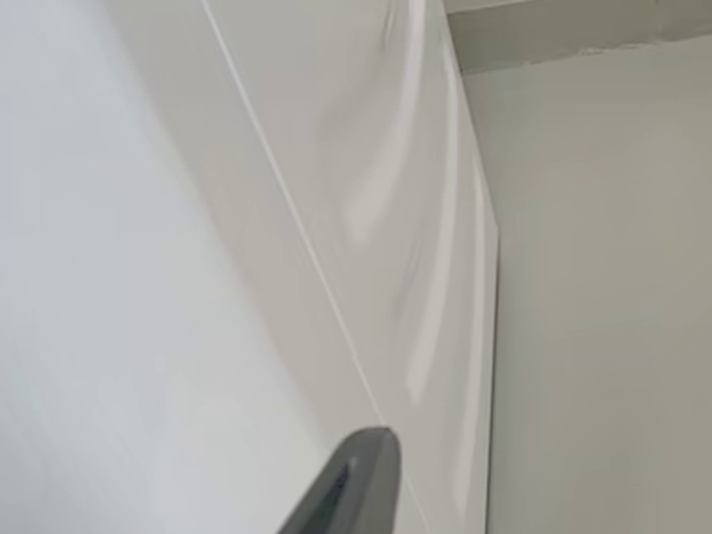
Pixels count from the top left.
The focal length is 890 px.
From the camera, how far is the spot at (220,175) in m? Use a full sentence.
The z-distance from the camera to the spot at (220,175) is 0.251 metres.
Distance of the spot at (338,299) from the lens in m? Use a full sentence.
The spot at (338,299) appears at a camera distance of 0.323 metres.
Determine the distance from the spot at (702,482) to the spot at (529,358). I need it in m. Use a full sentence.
Going straight from the spot at (702,482) to the spot at (529,358) covers 0.166 metres.
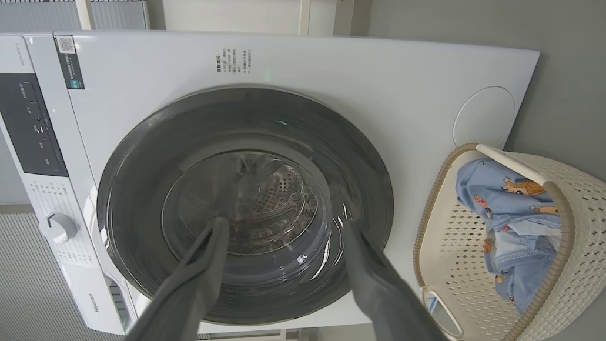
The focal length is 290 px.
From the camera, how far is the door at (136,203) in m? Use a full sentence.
The z-distance from the camera to the door at (136,203) is 0.405 metres.
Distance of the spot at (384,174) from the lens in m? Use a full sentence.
The spot at (384,174) appears at a camera distance of 0.444 metres.
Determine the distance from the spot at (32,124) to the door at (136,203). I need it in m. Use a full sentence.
Going straight from the spot at (32,124) to the door at (136,203) covers 0.179 metres.
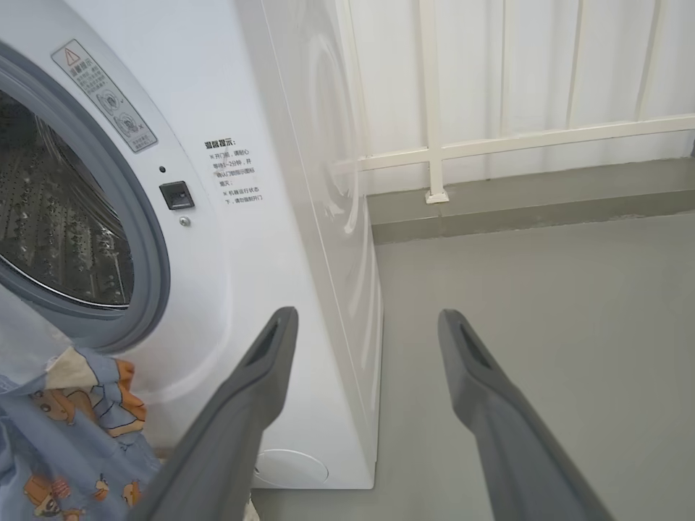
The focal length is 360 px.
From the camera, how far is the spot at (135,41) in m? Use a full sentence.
The z-distance from the camera to the spot at (135,41) is 0.213 metres.
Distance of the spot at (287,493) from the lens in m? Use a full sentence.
The spot at (287,493) appears at a camera distance of 0.521 metres.
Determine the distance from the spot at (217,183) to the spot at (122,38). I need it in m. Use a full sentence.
Going straight from the spot at (217,183) to the spot at (122,38) covers 0.100 metres.
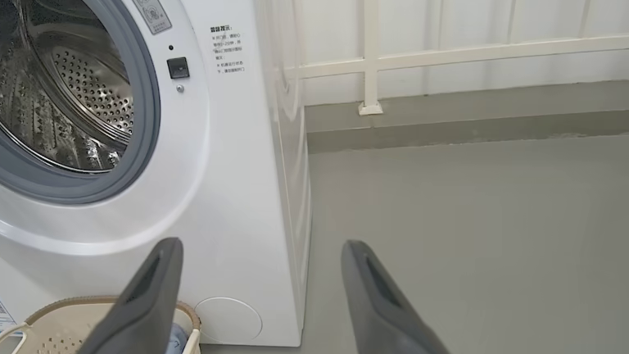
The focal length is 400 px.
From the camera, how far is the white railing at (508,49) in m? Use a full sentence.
The z-distance from the camera to the white railing at (508,49) is 1.184 metres.
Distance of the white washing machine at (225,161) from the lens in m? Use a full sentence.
The white washing machine at (225,161) appears at a camera distance of 0.455 metres.
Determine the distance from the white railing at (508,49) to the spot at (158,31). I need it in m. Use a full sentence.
Going straight from the white railing at (508,49) to the spot at (158,31) covers 1.051 metres.
